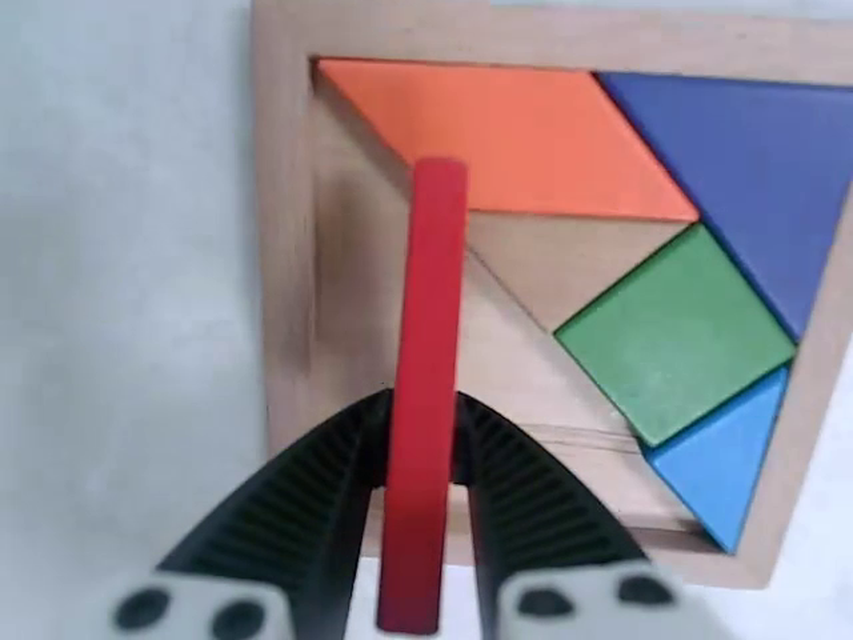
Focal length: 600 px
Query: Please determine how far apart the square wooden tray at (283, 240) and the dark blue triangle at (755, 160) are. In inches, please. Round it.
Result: 4 inches
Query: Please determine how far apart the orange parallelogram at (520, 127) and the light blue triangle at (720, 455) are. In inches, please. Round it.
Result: 3 inches
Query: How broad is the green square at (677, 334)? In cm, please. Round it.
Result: 3 centimeters
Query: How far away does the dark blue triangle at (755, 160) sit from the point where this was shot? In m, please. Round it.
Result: 0.11 meters
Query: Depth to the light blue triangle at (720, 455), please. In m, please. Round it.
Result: 0.13 meters
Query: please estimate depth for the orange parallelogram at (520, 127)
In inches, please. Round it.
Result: 4 inches
